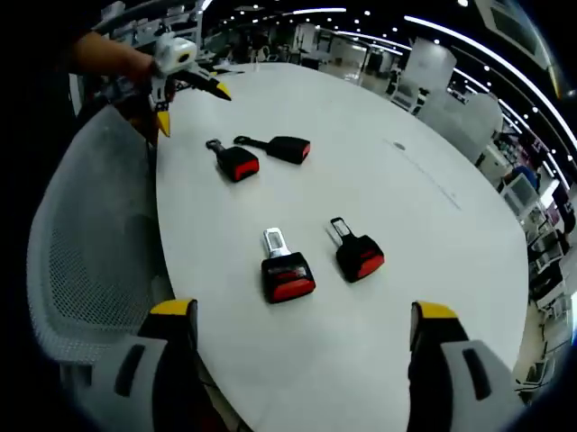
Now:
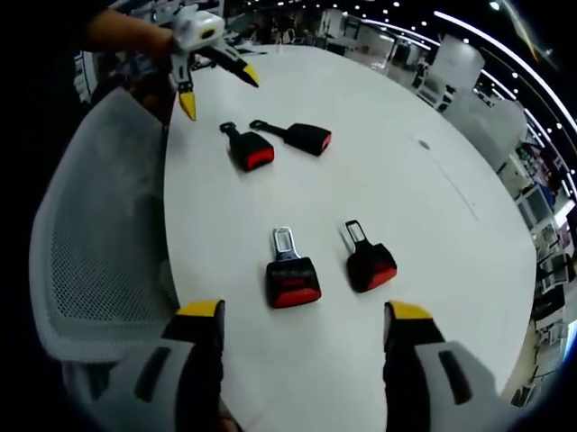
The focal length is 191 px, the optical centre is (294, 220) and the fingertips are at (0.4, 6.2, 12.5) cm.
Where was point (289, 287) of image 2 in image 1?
[284, 281]
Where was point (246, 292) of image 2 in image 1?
[243, 290]
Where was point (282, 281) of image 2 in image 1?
[277, 275]
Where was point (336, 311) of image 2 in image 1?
[331, 302]
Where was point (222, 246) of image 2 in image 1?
[216, 250]
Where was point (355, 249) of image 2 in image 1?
[342, 243]
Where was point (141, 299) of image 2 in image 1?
[139, 305]
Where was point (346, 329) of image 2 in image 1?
[343, 318]
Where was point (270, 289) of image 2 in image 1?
[267, 284]
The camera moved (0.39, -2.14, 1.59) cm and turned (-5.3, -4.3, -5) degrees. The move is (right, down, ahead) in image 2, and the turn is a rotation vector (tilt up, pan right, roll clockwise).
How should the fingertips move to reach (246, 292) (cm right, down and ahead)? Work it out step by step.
Same point in image 1: (243, 290)
Lens distortion: small
With the camera's turn undone = (243, 290) rotated by (5.3, 4.3, 5) degrees = (254, 266)
Shift in y = 266 − 292 = -26 px
Pixels from centre = 266 − 220 = 46 px
Depth = (focal length × move down − pixels from centre × move ahead) / shift = (191 × (-2.14) − 46 × 1.59) / (-26) = (-408.74 − 73.14) / (-26) = -481.88 / (-26) = 18.5 cm
Right of the camera ≈ -4.9 cm
Down from the camera ≈ 7.5 cm
Offset = (right, down, depth) − fingertips = (-4.9, 7.5, 18.5) − (0.4, 6.2, 12.5) = (-5.3, 1.3, 6.0) cm
If I closed now, would that point be between the fingertips? no
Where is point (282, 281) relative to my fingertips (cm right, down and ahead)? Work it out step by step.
Same point in image 1: (277, 275)
Lens distortion: small
With the camera's turn undone = (277, 275) rotated by (5.3, 4.3, 5) degrees = (288, 255)
Shift in y = 255 − 281 = -26 px
Pixels from centre = 255 − 220 = 35 px
Depth = (focal length × move down − pixels from centre × move ahead) / shift = (191 × (-2.14) − 35 × 1.59) / (-26) = (-408.74 − 55.65) / (-26) = -464.39 / (-26) = 17.9 cm
Right of the camera ≈ -1.1 cm
Down from the camera ≈ 5.9 cm
Offset = (right, down, depth) − fingertips = (-1.1, 5.9, 17.9) − (0.4, 6.2, 12.5) = (-1.5, -0.3, 5.4) cm
If I closed now, would that point be between the fingertips? no
